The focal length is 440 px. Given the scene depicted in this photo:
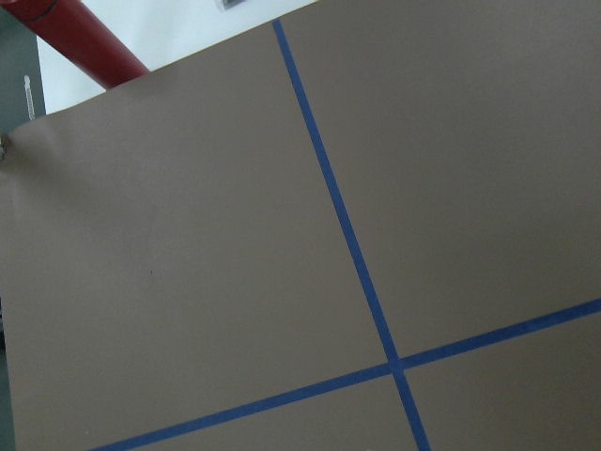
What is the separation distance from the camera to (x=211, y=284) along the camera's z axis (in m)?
0.442

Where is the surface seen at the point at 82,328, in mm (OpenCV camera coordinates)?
(-232, 107, 464)

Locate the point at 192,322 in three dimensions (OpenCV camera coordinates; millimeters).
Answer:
(-109, 95, 437)

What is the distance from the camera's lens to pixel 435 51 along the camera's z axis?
17.58 inches

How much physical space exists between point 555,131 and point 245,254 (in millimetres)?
315

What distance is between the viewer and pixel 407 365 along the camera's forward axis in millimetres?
383

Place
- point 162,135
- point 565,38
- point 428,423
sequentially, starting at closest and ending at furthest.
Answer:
point 428,423 < point 565,38 < point 162,135

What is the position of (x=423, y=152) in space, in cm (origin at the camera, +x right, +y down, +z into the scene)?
(11.8, -7.3, 42.4)

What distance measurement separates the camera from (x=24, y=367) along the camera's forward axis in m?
0.468

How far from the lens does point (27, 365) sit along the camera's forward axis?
0.468m

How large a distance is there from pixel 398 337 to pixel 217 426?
0.616 ft

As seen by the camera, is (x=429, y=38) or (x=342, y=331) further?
(x=429, y=38)

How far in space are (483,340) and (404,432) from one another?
0.339 feet

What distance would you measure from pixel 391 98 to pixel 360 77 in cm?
4.2

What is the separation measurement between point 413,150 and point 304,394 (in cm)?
25.2

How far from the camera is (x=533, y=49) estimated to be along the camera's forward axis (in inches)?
16.68

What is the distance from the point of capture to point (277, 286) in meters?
0.426

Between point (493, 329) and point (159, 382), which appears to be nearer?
point (493, 329)

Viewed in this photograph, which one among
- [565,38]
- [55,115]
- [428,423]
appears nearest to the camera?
[428,423]

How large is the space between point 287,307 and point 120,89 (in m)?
0.336

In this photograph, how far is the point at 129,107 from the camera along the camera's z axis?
1.700 ft

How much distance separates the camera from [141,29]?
26.31 inches

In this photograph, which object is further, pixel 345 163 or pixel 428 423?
pixel 345 163
